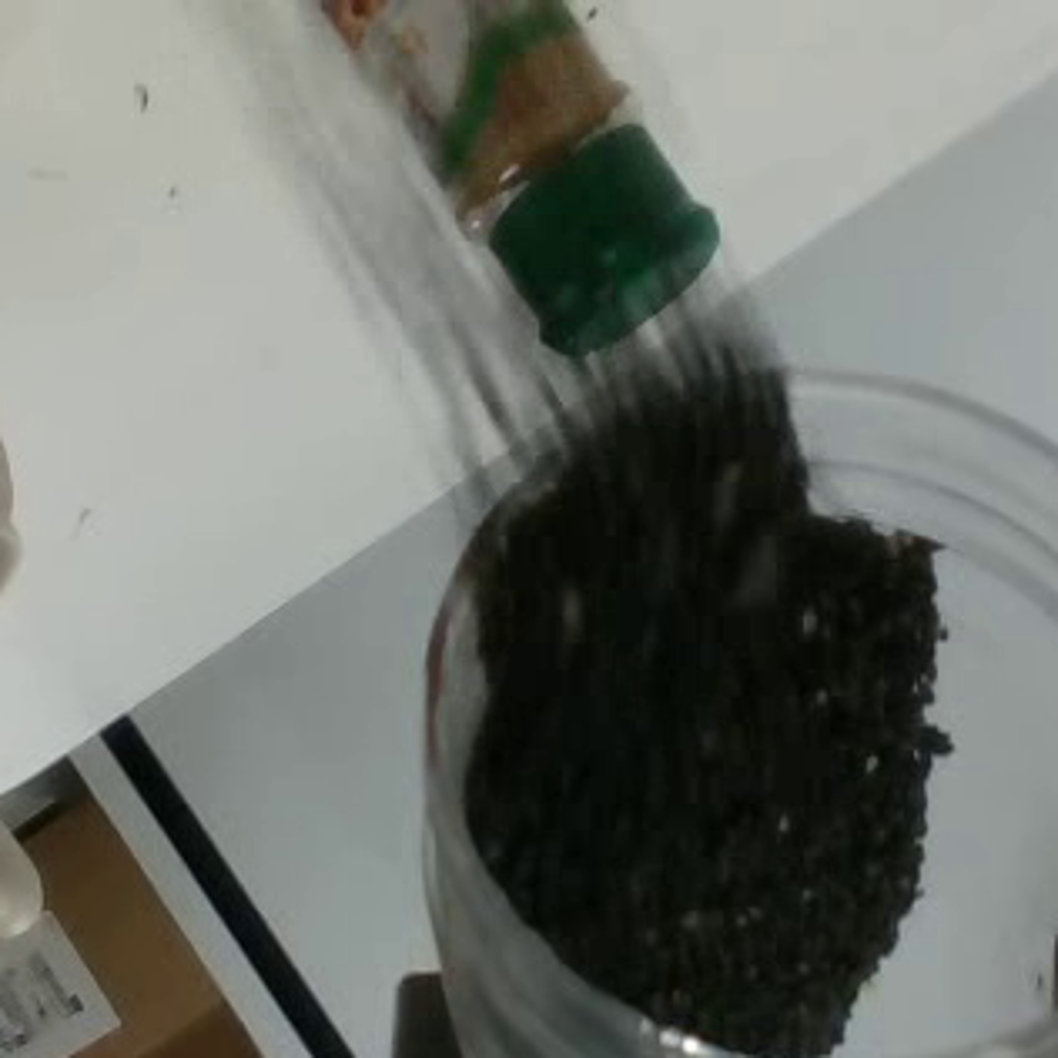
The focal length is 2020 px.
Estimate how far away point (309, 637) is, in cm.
121.6
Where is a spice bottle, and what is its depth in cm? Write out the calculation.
Location: (517, 115)
Edges: (445, 189), (611, 77)
Apparent size = sqrt((611 - 445)**2 + (189 - 77)**2) = 200 px
Real size ~ 3.3 cm
Distance from the camera = focal length * real size / apparent size = 2020 * 3.3 / 200 = 33.3 cm
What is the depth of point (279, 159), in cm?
46.6
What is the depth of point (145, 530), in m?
0.66
